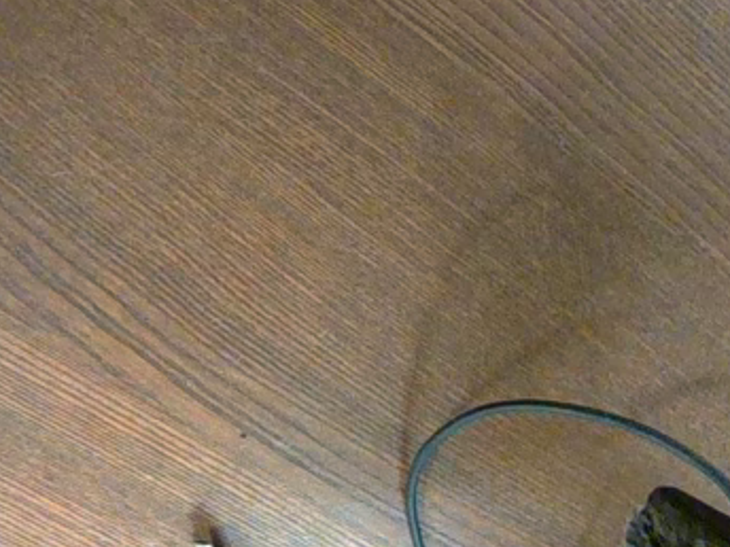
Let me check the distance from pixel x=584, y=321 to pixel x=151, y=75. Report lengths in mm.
Approx. 196 mm.
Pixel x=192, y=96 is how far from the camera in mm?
Approx. 245 mm.
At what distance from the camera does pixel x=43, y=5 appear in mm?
Approx. 229 mm.
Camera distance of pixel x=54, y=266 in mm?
Approx. 241 mm.
